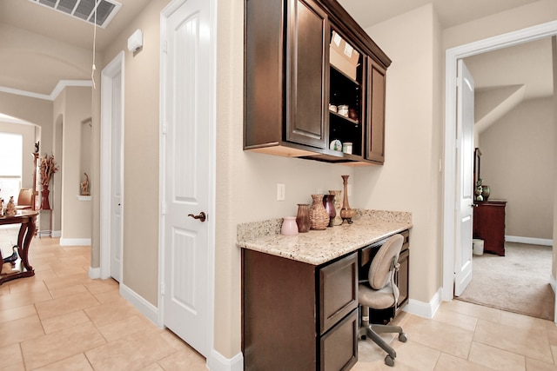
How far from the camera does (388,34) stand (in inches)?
112

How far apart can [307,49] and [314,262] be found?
1.27 metres

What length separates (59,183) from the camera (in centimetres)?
598

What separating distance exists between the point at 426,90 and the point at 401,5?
2.72 feet

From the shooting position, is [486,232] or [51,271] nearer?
[51,271]

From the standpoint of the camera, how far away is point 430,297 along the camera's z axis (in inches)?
103

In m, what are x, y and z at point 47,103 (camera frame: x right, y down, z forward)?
(-4.98, -1.76, 6.04)

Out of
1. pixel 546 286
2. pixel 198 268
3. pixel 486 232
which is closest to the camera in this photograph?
pixel 198 268

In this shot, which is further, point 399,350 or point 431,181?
point 431,181

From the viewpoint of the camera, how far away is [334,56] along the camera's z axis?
2.13m

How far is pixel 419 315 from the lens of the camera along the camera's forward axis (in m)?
2.60

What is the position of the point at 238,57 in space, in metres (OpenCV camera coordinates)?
(-0.24, -0.78, 1.71)

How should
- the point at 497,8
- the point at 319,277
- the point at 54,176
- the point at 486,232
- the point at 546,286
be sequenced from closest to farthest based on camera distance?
1. the point at 319,277
2. the point at 497,8
3. the point at 546,286
4. the point at 486,232
5. the point at 54,176

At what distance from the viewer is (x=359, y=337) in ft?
6.88

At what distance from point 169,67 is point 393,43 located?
217cm

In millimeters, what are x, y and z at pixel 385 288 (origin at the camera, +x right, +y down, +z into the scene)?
(756, 722, 1971)

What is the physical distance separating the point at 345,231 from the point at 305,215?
0.40m

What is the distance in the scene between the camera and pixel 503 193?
609cm

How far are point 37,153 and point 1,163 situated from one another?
1645 millimetres

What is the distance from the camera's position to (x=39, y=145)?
633cm

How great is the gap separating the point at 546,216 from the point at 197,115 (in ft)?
23.4

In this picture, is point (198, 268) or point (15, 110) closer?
point (198, 268)

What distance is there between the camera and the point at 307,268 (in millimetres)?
1417
